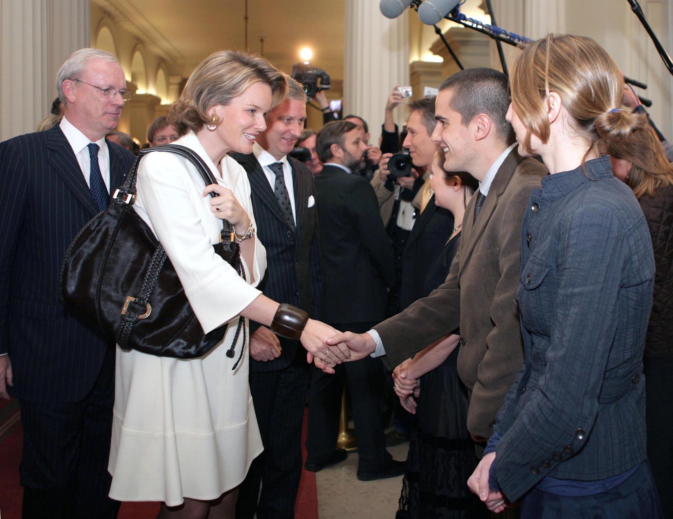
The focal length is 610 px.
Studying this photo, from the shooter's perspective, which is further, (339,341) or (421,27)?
(421,27)

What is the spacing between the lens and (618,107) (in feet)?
3.90

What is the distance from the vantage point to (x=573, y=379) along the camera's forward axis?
1.08 meters

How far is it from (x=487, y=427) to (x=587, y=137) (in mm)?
754

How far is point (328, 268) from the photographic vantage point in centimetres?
346

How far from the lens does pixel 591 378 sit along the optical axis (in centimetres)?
108

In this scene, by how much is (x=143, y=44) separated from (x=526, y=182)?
15.1m

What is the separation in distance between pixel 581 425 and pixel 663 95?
4.93 metres

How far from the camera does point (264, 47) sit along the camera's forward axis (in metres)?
16.2

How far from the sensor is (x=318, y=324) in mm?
1967

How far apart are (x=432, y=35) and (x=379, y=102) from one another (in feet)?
21.5

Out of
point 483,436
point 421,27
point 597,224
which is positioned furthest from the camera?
point 421,27

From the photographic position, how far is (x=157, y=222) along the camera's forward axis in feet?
5.41

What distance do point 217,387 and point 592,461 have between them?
3.41ft

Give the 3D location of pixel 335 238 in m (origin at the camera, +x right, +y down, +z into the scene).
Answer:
(-0.01, -0.12, 3.44)

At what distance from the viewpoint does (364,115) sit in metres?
5.69

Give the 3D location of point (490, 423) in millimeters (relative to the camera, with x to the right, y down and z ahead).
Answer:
(389, 415, 1544)

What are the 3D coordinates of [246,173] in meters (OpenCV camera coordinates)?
(-0.35, -0.33, 2.34)

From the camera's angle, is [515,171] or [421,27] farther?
[421,27]

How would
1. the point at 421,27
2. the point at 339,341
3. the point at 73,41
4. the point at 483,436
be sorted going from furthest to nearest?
1. the point at 421,27
2. the point at 73,41
3. the point at 339,341
4. the point at 483,436

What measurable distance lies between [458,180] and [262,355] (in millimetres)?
1001

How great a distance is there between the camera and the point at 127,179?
1.73 metres

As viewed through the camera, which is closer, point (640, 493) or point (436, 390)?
point (640, 493)
